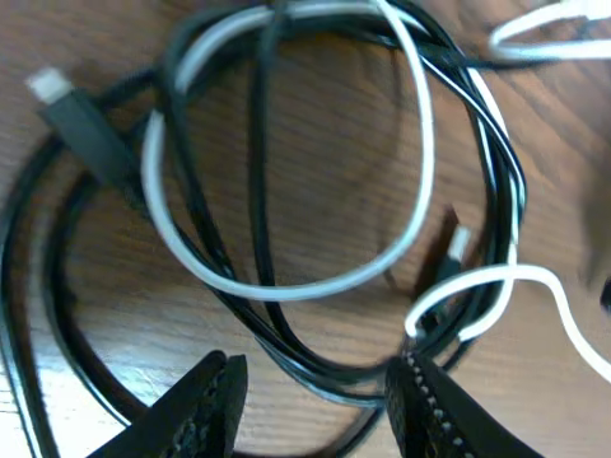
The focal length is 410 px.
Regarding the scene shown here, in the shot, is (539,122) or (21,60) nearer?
(21,60)

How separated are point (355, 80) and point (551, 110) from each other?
10.1 centimetres

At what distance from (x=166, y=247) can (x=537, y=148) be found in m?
0.159

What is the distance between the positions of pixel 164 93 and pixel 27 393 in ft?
0.278

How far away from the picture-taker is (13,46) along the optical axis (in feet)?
0.326

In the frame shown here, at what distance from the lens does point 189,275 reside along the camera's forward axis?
0.122 m

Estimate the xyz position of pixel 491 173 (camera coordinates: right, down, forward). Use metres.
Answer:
(0.076, -0.023, 0.165)

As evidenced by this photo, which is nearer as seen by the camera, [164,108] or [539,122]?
[164,108]

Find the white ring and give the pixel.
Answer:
(420, 152)

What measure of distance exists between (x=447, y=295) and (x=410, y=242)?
0.028 meters

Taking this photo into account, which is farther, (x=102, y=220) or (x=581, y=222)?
(x=581, y=222)

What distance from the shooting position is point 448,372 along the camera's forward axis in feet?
0.549

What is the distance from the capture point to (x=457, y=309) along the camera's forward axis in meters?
0.156

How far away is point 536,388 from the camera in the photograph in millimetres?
195

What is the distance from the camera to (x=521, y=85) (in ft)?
0.554

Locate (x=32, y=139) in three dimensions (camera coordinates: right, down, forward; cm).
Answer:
(-6.7, -2.2, 10.3)

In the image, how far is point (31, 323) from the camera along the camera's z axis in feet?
0.350

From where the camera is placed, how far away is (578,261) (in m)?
0.198
